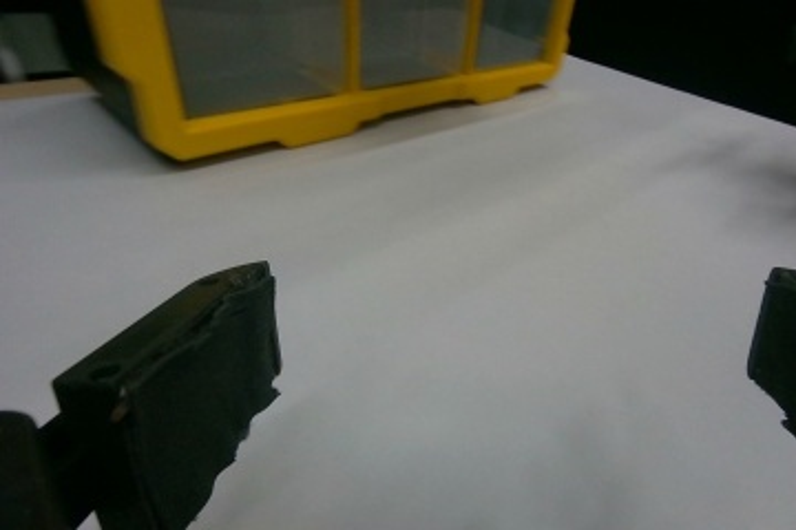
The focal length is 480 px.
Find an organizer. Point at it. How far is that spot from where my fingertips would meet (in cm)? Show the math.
Where the fingertips would meet: pixel (512, 292), depth ≈ 11.2 cm
Organizer: pixel (332, 111), depth ≈ 32.2 cm
Ahead = object depth − fingertip depth = 32.2 − 11.2 = 21.0 cm
Right of the fingertips ≈ -10.1 cm
Down from the fingertips ≈ -11.0 cm
Straight-line distance = √(ahead² + right² + down²) = √(21.0² + (-10.1)² + (-11.0)²) = 25.8 cm
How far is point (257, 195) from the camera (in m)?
0.26
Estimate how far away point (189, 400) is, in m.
0.07
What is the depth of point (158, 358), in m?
0.06
